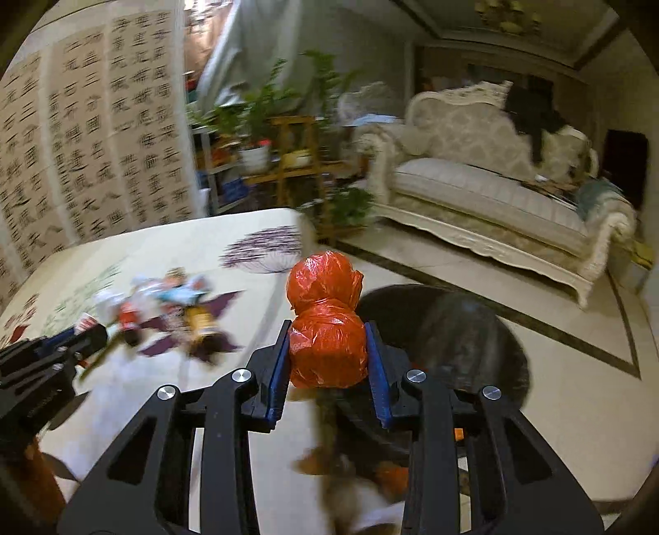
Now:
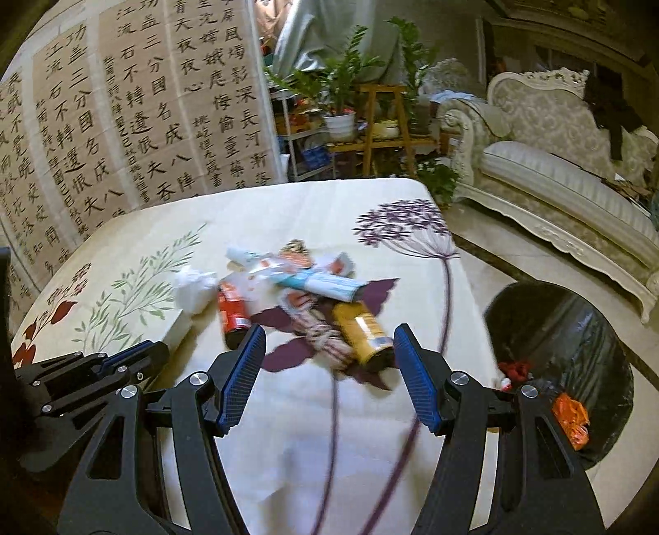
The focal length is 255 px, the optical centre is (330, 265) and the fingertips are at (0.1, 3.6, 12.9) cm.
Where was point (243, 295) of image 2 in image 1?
[136, 308]
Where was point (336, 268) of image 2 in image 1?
[199, 286]
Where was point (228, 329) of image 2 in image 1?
[124, 329]
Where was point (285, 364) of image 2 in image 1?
[157, 351]
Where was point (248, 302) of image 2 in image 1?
[139, 312]
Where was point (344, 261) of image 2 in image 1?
[204, 280]
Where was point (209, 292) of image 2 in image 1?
[116, 308]
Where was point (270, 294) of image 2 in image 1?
[155, 306]
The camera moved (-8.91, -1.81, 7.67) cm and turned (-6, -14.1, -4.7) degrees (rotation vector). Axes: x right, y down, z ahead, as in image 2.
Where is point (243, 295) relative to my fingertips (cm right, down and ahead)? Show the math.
In image 1: (136, 308)
Lens distortion: too large to triangulate
Estimated depth ≈ 19.0 cm
Right of the camera ≈ -6.8 cm
Down from the camera ≈ 2.3 cm
From the fingertips = (right, down, depth) − fingertips = (-6.8, 2.3, 19.0) − (0.1, 3.6, 12.9) = (-6.9, -1.3, 6.1) cm
Between the fingers? no
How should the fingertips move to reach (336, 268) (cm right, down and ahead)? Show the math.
In image 1: (199, 286)
Lens distortion: too large to triangulate
Estimated depth ≈ 21.9 cm
Right of the camera = (x − centre x) × depth / focal length = (336 − 330) × 21.9 / 255 = 0.5 cm
Down from the camera = (y − centre y) × depth / focal length = (268 − 265) × 21.9 / 255 = 0.3 cm
From the fingertips = (right, down, depth) − fingertips = (0.5, 0.3, 21.9) − (0.1, 3.6, 12.9) = (0.4, -3.3, 9.0) cm
Between the fingers? no
